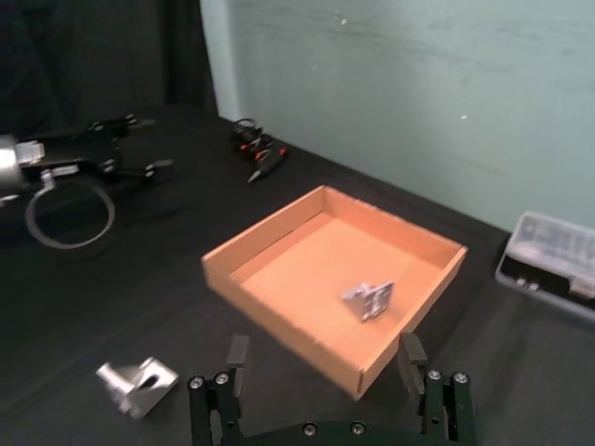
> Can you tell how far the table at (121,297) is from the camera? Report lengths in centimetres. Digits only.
38.3
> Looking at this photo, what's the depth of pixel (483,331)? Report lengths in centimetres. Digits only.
35.8
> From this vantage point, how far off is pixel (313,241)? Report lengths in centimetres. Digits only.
46.4
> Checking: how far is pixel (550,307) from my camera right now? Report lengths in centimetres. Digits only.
38.3
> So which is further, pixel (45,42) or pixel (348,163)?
pixel (348,163)
